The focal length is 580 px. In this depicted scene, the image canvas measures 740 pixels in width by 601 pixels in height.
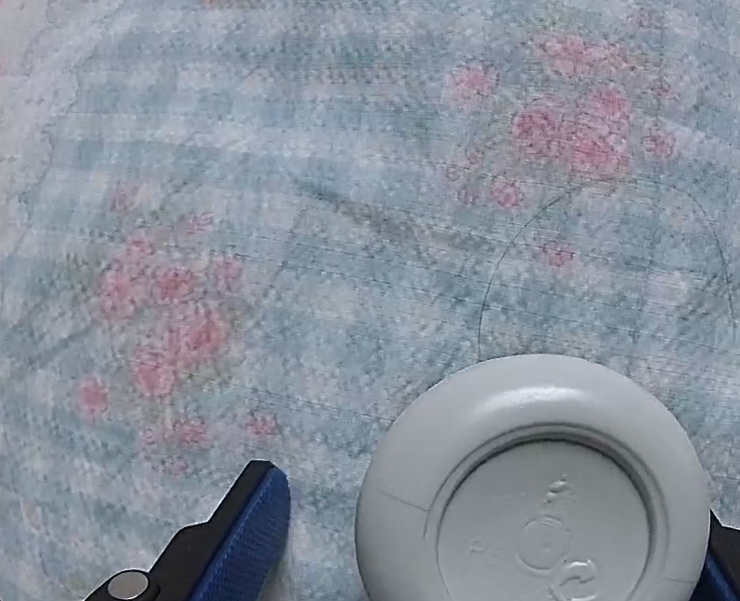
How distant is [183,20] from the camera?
14.7 centimetres

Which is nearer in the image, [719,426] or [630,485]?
[630,485]

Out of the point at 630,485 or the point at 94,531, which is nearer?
the point at 630,485

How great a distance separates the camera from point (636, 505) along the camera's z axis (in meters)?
0.073

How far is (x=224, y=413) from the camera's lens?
123mm

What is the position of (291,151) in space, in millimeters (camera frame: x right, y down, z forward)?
(-19, -35, 132)

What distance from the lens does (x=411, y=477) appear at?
0.251ft

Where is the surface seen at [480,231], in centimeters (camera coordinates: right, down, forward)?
(2.3, -1.5, 12.1)

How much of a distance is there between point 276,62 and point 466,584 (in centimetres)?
12.5

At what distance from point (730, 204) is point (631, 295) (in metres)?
0.034

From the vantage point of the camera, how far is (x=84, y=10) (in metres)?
0.157

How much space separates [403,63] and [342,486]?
0.098 meters

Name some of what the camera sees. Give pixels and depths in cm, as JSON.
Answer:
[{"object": "pale grey round lid", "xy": [534, 524], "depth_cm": 7.4}]

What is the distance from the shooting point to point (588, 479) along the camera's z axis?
0.244ft

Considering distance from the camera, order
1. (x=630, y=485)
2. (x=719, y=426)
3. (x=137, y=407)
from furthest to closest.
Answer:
(x=137, y=407) > (x=719, y=426) > (x=630, y=485)

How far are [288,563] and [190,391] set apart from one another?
0.043 metres

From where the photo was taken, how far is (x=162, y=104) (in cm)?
14.1

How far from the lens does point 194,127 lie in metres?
0.138
